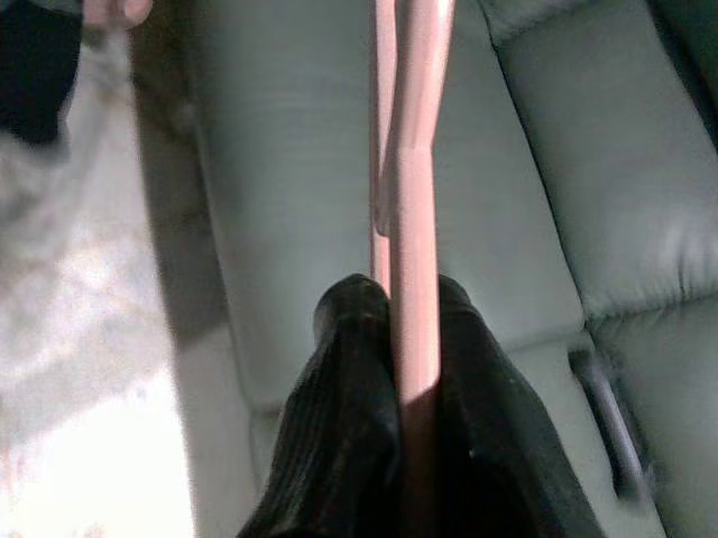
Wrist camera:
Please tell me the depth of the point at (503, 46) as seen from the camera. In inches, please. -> 32.9
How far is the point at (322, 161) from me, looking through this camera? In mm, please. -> 477
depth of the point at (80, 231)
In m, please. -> 0.726
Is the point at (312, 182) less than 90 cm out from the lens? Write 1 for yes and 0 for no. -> 1
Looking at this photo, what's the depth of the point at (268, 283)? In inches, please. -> 17.5
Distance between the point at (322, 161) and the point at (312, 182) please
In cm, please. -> 2.8
